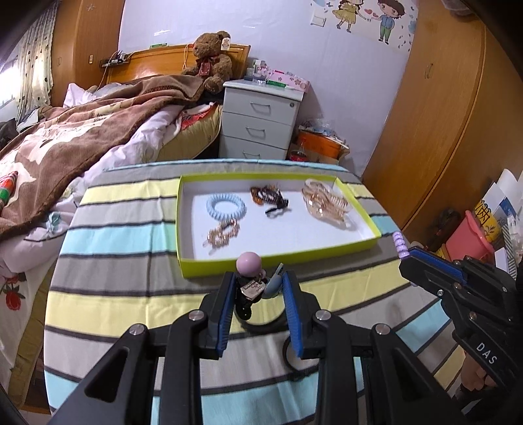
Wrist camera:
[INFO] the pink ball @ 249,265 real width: 1.4 centimetres.
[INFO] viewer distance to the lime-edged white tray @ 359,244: 24.7 centimetres.
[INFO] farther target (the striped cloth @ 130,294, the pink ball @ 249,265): The striped cloth.
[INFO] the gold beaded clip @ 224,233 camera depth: 24.9 centimetres.
